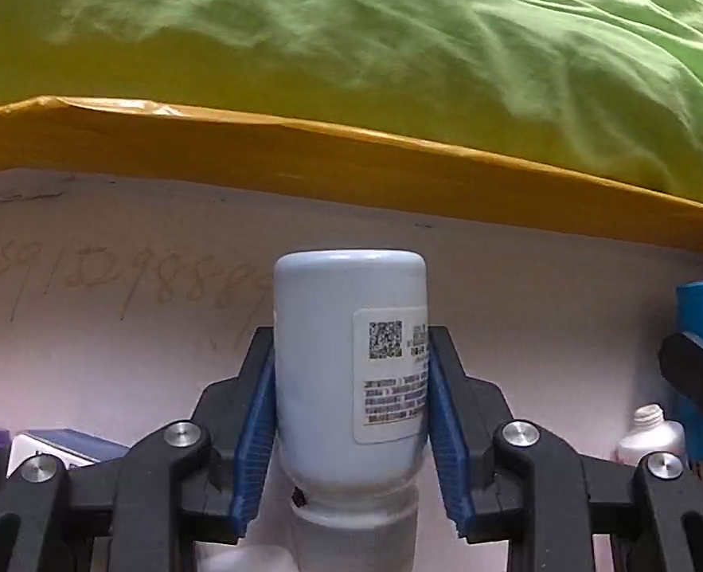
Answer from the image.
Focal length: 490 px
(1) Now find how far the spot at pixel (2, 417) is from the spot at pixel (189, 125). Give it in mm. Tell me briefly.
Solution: About 94 millimetres apart.
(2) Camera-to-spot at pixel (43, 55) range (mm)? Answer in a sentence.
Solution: I'd estimate 106 millimetres.
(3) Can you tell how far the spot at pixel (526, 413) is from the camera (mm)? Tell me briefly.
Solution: 138 millimetres, roughly.
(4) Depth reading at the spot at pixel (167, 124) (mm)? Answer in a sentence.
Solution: The camera is 99 millimetres from the spot at pixel (167, 124).
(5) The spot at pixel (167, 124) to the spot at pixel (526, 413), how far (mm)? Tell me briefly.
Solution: Just about 125 millimetres.
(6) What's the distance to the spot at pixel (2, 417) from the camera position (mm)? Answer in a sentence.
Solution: It's about 106 millimetres away.
